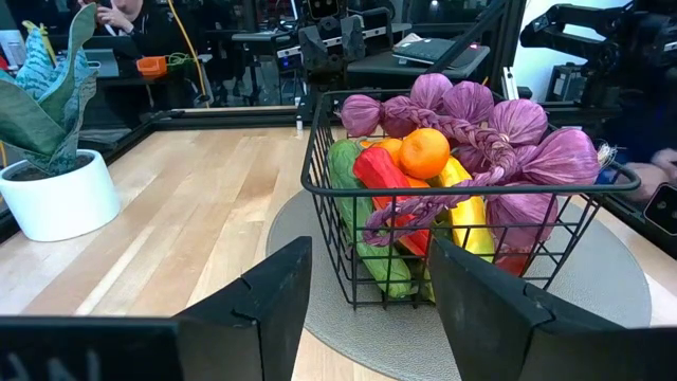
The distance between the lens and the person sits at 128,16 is 190.5 cm.
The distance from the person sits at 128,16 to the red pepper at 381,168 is 226.1 cm.
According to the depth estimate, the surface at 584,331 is 5.0 cm from the camera.
